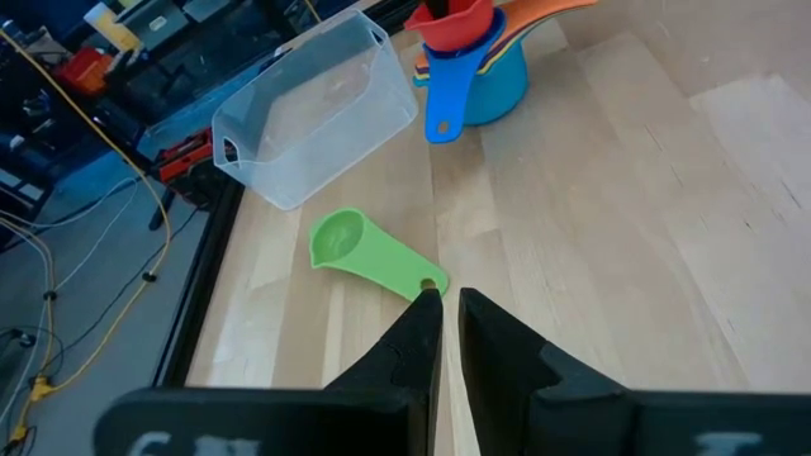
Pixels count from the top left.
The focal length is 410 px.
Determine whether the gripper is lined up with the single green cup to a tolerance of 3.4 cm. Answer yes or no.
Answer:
no
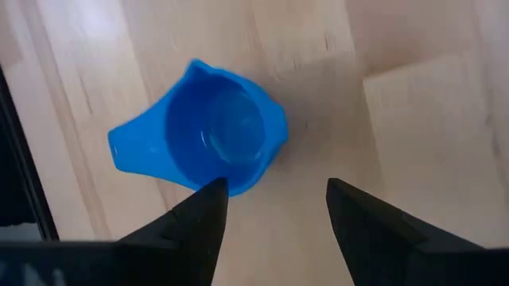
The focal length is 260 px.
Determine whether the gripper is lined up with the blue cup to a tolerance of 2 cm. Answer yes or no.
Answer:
no
